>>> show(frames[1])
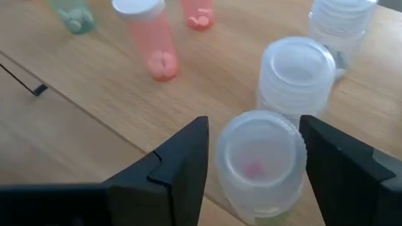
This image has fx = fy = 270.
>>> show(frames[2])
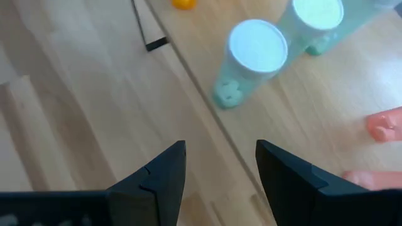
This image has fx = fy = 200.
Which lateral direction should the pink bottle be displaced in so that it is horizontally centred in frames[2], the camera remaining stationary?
left
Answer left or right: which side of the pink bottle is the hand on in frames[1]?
right
